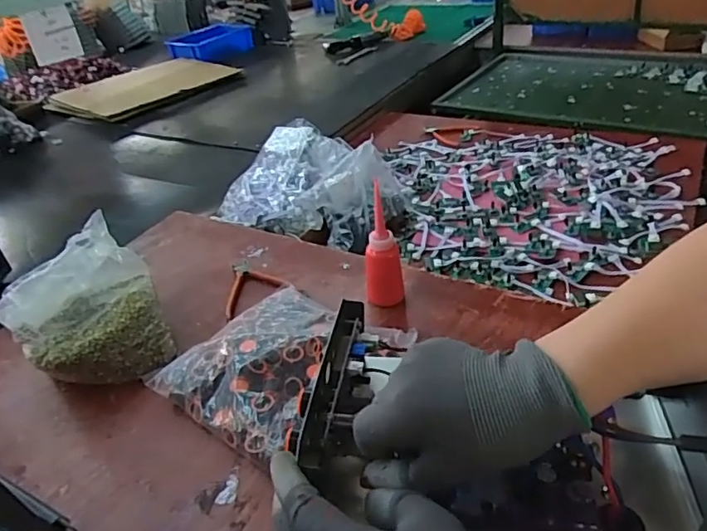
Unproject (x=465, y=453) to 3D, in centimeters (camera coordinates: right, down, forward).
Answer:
(6.1, 10.1, 29.2)

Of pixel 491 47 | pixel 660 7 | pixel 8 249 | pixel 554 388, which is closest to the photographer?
pixel 554 388

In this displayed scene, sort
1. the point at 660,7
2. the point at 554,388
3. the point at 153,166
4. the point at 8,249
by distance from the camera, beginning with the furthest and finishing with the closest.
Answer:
the point at 660,7
the point at 153,166
the point at 8,249
the point at 554,388

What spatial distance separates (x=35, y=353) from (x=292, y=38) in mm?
1816

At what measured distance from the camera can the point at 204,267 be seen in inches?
32.15

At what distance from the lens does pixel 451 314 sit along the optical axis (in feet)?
2.213

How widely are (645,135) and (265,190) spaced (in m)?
0.874

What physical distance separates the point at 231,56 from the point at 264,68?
1.268 feet

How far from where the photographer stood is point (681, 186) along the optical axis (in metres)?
1.024

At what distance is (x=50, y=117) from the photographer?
169.3cm

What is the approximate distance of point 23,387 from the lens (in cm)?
65.4

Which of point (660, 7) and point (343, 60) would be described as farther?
point (343, 60)

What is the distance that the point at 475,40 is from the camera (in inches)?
77.07

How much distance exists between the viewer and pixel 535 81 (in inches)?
64.73

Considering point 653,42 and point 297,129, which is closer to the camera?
point 297,129

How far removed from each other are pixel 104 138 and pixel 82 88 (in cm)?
37.6

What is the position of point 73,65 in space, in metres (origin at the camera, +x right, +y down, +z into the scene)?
(-0.944, -0.675, 1.827)

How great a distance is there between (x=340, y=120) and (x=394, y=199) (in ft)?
2.072

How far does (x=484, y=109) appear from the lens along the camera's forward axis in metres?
1.495

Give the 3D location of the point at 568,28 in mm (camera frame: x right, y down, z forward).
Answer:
(729, -805, 1841)

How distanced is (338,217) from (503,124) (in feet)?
2.084

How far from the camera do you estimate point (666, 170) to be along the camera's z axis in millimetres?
1072

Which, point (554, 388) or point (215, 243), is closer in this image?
point (554, 388)
